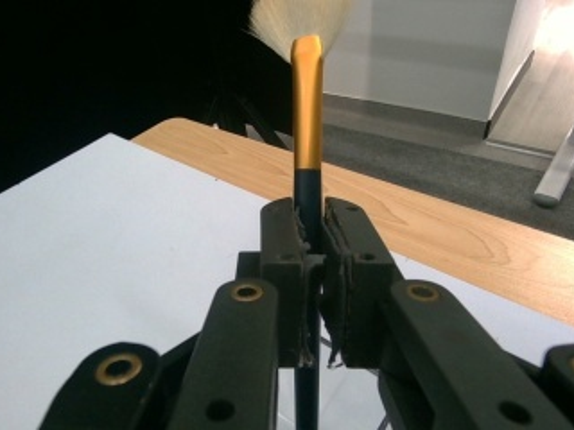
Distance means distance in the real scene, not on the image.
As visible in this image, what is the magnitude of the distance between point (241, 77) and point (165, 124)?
3.009 ft

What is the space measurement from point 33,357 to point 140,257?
0.330ft

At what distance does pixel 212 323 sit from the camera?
62 millimetres

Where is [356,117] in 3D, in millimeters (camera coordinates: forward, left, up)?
(1787, -312, 445)

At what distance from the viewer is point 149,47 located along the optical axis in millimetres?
1061

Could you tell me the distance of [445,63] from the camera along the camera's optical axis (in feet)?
4.839

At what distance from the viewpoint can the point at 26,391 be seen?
235 millimetres

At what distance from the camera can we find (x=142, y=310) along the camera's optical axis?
0.903 feet

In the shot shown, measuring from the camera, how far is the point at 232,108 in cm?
142.1

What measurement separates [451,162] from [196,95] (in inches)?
37.56

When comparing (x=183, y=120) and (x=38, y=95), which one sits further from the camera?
(x=38, y=95)

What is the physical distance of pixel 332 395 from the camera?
22.1 centimetres

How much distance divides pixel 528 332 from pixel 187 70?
118.3 centimetres

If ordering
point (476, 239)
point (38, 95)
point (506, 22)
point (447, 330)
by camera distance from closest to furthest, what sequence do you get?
point (447, 330) < point (476, 239) < point (38, 95) < point (506, 22)

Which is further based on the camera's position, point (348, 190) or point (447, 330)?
point (348, 190)

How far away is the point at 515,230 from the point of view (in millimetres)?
327

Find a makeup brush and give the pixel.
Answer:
[305, 99]

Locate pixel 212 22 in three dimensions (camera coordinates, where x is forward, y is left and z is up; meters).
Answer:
(1.211, 0.235, 0.606)
